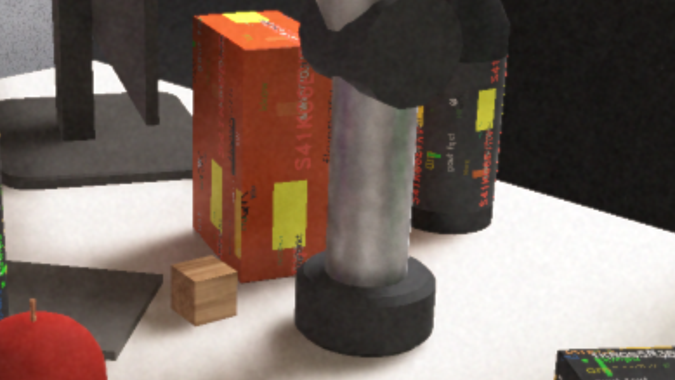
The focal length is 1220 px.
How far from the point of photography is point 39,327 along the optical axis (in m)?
0.531

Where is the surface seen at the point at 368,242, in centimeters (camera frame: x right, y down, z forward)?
(1.6, 2.7, 63.8)

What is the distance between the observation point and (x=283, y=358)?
642 mm

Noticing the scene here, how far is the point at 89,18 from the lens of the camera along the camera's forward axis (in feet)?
3.007

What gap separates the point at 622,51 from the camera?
4.016ft

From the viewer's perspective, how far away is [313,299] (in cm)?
64.5

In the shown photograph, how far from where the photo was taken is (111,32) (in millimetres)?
827

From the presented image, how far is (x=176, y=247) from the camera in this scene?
2.549 feet

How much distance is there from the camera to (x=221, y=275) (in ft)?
2.205

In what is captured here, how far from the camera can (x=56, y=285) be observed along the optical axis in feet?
2.299
